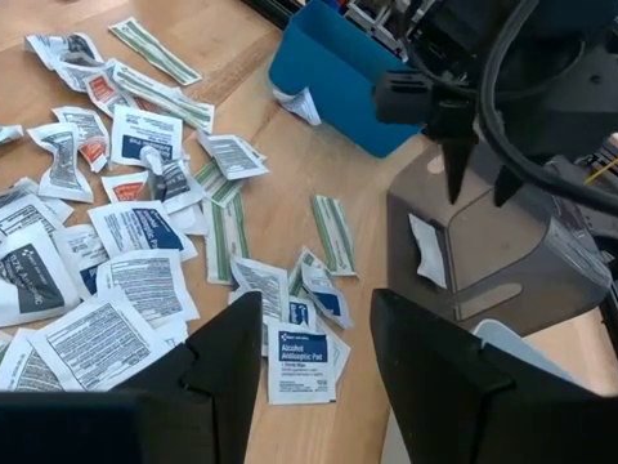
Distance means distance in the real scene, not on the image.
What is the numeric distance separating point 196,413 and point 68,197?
239 millimetres

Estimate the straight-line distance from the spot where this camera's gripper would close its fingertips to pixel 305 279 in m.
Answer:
0.196

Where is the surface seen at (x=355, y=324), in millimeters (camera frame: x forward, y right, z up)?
(321, 35, -70)

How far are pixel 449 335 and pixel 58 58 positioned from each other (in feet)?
1.118

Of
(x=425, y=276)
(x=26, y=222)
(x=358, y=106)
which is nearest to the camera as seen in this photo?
(x=26, y=222)

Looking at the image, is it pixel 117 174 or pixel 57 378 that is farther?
pixel 117 174

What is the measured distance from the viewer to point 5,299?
0.190 metres

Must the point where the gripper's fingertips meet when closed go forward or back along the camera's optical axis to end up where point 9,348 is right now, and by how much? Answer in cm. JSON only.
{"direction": "forward", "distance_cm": 7.3}

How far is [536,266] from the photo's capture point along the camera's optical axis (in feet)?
0.971

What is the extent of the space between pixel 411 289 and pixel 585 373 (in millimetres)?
241

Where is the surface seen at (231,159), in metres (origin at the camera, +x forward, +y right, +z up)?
(0.338, -0.064, 0.059)

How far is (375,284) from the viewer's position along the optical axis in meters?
0.360

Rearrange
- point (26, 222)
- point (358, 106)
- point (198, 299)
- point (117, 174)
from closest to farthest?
point (26, 222) → point (198, 299) → point (117, 174) → point (358, 106)

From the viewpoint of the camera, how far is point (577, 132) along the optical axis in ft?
0.742

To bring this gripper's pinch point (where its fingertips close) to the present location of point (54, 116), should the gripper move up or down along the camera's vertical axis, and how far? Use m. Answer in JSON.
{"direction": "up", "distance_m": 0.099}

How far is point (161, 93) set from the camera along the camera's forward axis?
1.128ft

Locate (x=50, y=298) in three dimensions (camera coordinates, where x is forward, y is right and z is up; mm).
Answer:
(202, -132, -34)

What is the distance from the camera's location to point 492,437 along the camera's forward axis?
58mm

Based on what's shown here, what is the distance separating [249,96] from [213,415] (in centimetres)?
40.6

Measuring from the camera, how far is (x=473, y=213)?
1.278ft

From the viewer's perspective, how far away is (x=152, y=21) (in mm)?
411

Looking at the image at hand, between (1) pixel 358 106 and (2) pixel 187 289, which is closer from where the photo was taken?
(2) pixel 187 289

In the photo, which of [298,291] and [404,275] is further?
[404,275]

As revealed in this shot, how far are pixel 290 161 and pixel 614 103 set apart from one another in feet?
0.810

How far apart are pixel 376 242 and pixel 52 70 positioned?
0.996ft

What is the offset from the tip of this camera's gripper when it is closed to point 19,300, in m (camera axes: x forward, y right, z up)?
(0.084, -0.144, -0.015)

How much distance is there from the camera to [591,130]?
0.738 ft
